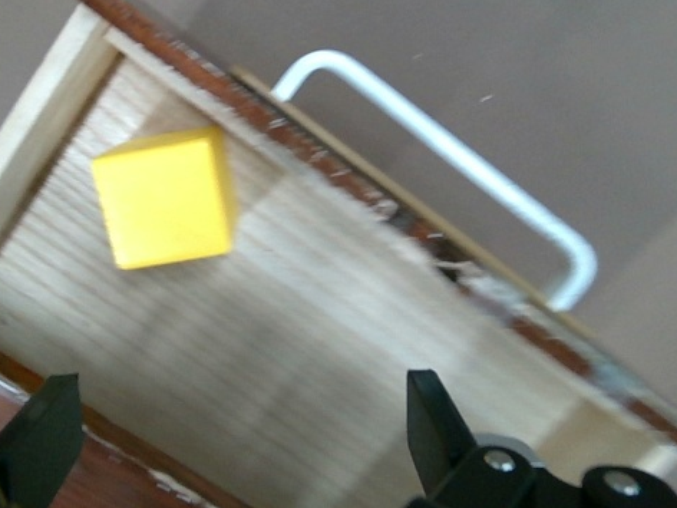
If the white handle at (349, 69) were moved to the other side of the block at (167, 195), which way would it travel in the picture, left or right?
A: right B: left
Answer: B
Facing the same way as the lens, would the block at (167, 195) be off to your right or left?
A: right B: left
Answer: B
